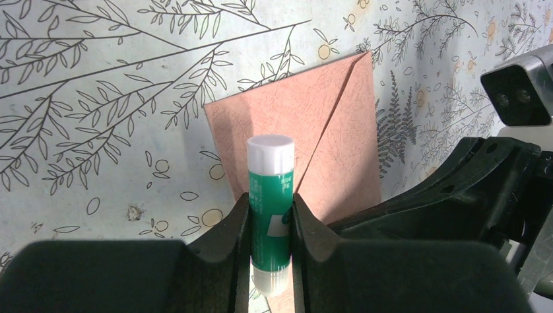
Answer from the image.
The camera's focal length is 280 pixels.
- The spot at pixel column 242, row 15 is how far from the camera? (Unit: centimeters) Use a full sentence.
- In camera coordinates, the spot at pixel column 242, row 15 has a depth of 12.9 centimeters.
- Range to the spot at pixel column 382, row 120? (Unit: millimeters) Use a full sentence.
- The estimated depth of the spot at pixel column 382, row 120 from the camera is 202 millimeters.
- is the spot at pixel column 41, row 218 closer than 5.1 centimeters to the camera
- no
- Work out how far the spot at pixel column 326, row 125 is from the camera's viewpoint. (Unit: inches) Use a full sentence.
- The spot at pixel column 326, row 125 has a depth from the camera of 6.7 inches.
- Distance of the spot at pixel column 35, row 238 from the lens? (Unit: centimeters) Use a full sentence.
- The range from the camera to the spot at pixel column 35, row 238 is 10.5 centimeters.
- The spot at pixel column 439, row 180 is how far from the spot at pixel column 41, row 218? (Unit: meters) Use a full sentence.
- The distance separating the spot at pixel column 41, row 218 and the spot at pixel column 439, row 180 is roughly 0.207 meters.
